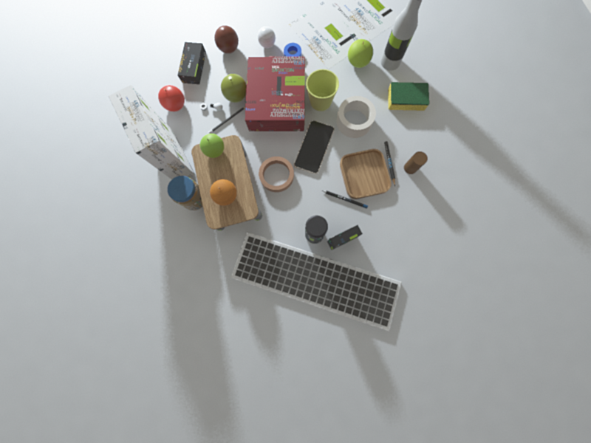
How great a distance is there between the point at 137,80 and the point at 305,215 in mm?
687

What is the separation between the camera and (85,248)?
793 mm

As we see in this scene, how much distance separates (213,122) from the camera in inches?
33.68

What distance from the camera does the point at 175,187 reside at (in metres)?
0.716

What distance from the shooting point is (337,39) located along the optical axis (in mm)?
899

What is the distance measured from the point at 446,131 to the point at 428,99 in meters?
0.108

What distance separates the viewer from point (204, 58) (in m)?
0.893

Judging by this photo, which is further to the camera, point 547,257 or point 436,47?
point 436,47

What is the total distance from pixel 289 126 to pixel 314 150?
9.9 centimetres

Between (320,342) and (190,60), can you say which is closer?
(320,342)

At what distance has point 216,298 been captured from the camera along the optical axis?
0.757 m

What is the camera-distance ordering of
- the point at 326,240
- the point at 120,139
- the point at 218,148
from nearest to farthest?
the point at 218,148, the point at 326,240, the point at 120,139

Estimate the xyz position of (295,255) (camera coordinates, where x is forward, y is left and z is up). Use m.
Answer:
(0.756, -0.001, -0.092)

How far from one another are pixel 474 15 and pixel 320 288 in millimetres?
989

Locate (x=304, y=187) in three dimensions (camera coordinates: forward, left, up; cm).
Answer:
(80.9, -2.6, 9.9)

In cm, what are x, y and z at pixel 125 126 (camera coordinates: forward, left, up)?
(62.5, 37.7, 21.0)

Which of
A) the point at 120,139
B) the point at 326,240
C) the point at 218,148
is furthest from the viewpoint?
the point at 120,139

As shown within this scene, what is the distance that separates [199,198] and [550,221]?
3.145ft

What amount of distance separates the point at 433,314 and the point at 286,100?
700 mm

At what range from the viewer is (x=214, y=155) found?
718mm

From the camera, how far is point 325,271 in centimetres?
74.9

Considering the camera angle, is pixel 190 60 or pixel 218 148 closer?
pixel 218 148

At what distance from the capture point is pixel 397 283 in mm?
738
